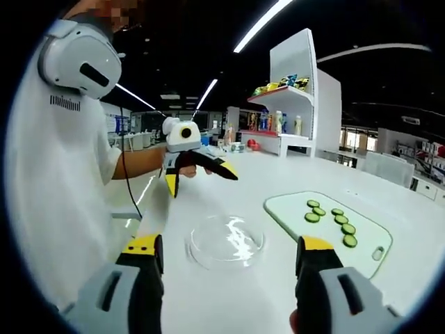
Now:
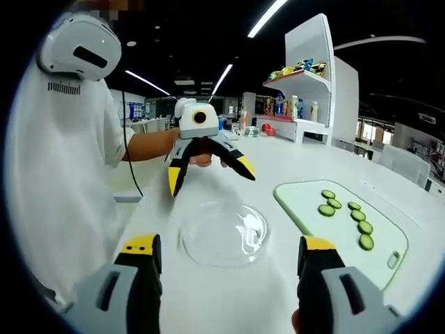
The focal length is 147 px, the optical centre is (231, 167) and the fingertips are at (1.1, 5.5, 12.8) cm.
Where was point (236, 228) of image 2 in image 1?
[231, 237]
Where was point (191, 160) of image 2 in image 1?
[181, 170]
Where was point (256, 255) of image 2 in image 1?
[251, 260]
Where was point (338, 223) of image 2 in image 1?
[323, 227]
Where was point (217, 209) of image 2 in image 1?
[213, 221]
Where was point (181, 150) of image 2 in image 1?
[173, 162]
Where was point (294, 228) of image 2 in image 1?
[284, 235]
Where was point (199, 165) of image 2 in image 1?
[187, 175]
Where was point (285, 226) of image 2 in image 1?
[276, 233]
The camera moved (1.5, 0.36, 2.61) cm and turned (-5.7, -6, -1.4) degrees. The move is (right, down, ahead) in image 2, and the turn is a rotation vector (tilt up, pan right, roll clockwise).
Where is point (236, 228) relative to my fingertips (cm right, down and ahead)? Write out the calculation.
Match in image 1: (231, 237)
Lens distortion: too large to triangulate
Depth by eye: about 18.4 cm
Right of the camera: about 0.7 cm
Down from the camera: about 8.2 cm
Offset = (right, down, depth) - fingertips = (0.7, 8.2, 18.4) - (1.1, 5.5, 12.8) = (-0.4, 2.7, 5.6) cm
If I closed now, would that point be between the fingertips? no
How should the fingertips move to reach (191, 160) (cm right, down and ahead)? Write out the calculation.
Match in image 1: (181, 170)
Lens distortion: small
Without the rotation = (181, 170) rotated by (5.7, 6, 1.4) degrees = (198, 154)
Shift in x = 198 - 191 = 7 px, too small to triangulate
Depth by eye: about 27.6 cm
Right of the camera: about -7.7 cm
Down from the camera: about -1.3 cm
Offset = (right, down, depth) - fingertips = (-7.7, -1.3, 27.6) - (1.1, 5.5, 12.8) = (-8.8, -6.8, 14.8) cm
If I closed now, would that point be between the fingertips? no
